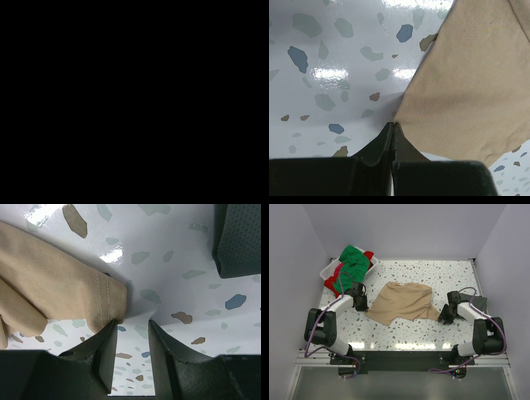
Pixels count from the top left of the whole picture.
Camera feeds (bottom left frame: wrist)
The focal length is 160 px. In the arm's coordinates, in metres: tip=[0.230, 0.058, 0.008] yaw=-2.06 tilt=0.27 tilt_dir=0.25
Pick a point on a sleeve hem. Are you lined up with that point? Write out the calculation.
Sleeve hem: at (102, 304)
Spot straight below the gripper: (133, 320)
Error right in the picture ≈ -0.024 m
Error up in the picture ≈ 0.024 m
Picture right, in the arm's axes = (cos(yaw), sin(yaw)) = (cos(-2.06), sin(-2.06)) = (-0.470, -0.883)
Picture up, in the arm's axes = (-sin(yaw), cos(yaw)) = (0.883, -0.470)
Move = error right × picture right + error up × picture up = -0.024 × (-0.470, -0.883) + 0.024 × (0.883, -0.470) = (0.032, 0.010) m
New position = tip + move = (0.230, 0.058) + (0.032, 0.010) = (0.262, 0.068) m
Distance to move = √(0.032² + 0.010²) = 0.034 m
Lined up (within 0.02 m)? 0.034 ≥ 0.02, so no
